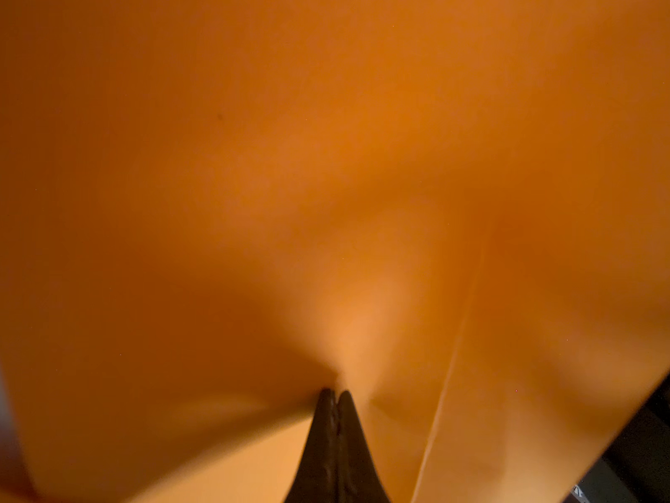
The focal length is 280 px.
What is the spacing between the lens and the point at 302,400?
93 mm

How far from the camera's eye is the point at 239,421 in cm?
8.6

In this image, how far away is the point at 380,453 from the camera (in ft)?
0.42

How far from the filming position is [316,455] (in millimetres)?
68

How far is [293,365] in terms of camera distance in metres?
0.09

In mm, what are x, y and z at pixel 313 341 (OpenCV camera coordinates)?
(-7, 26, 88)

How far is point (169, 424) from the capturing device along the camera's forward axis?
0.08 meters

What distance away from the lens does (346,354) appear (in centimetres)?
9.6

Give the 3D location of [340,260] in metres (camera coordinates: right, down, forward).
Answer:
(0.001, 0.002, 0.082)

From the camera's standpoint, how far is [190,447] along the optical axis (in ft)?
0.27

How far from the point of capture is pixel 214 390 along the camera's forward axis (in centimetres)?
8.1

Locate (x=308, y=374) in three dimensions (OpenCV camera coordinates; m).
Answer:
(-0.009, 0.037, 0.091)

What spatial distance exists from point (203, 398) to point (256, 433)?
0.84 inches

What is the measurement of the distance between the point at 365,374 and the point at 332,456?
0.125 feet
